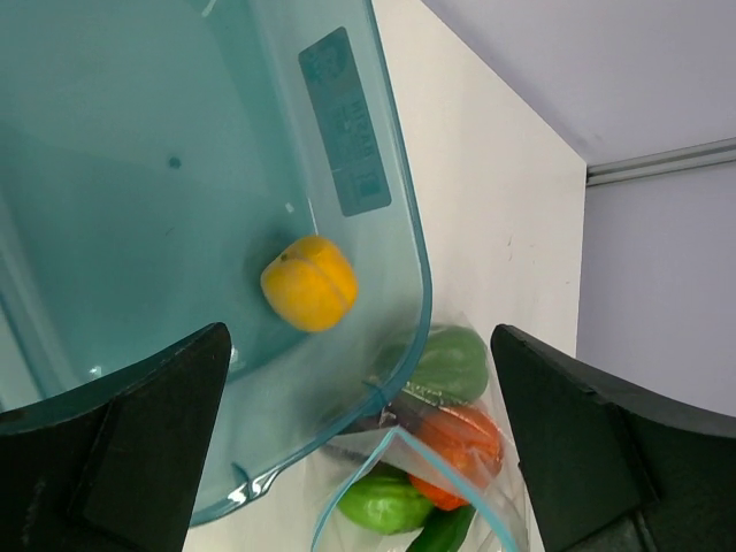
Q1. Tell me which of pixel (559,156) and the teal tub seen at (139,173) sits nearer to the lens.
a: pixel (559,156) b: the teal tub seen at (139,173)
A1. b

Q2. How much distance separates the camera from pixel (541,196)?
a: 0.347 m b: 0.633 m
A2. b

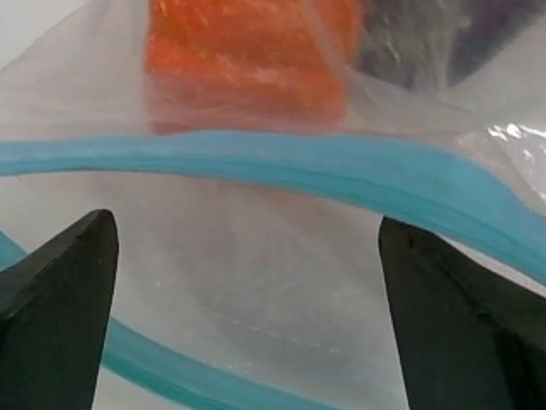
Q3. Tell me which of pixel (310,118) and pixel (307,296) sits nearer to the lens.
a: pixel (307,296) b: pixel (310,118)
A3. b

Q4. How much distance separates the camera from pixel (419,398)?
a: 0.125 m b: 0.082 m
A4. a

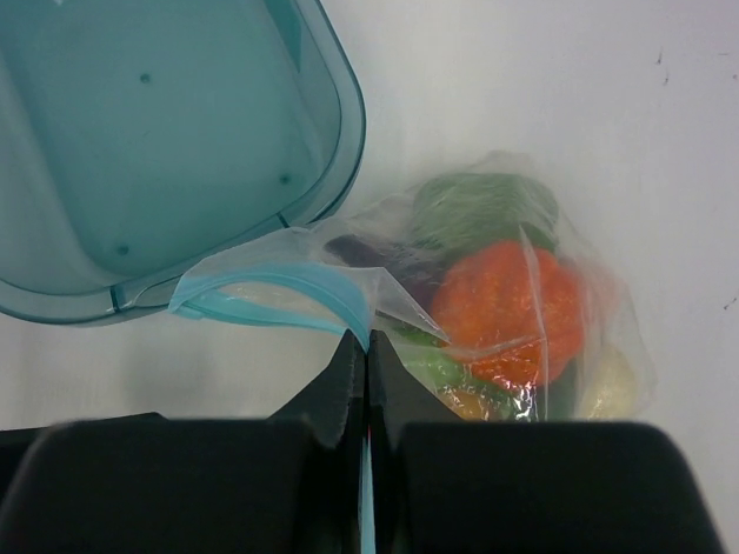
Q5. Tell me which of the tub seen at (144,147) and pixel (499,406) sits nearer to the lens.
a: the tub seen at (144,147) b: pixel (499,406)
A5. b

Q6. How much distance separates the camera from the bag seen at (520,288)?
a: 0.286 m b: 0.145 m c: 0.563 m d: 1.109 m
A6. a

